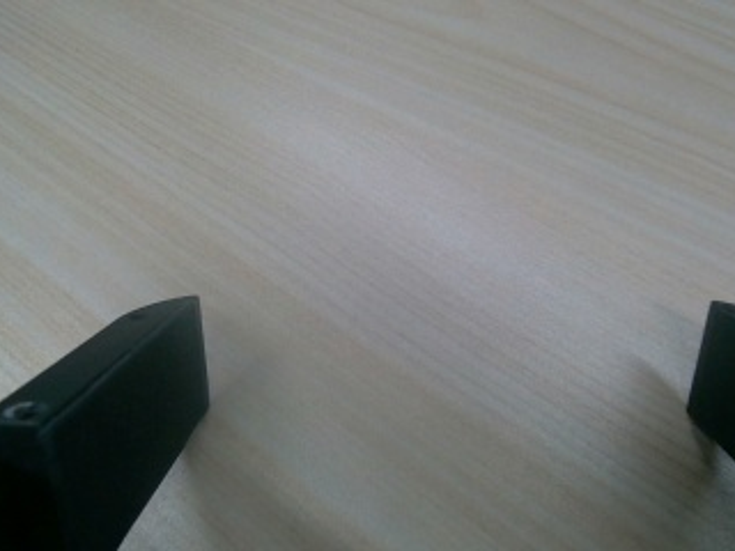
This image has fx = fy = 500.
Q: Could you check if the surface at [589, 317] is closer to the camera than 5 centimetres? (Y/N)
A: N
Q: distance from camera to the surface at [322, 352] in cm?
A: Roughly 10.5 centimetres.
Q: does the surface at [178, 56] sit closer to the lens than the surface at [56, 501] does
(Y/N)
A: N
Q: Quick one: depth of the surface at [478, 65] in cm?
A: Maybe 14.0 centimetres.
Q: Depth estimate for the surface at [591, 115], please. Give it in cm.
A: It's about 13.0 centimetres away.
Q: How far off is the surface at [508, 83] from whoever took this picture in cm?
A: About 13.6 centimetres from the camera.
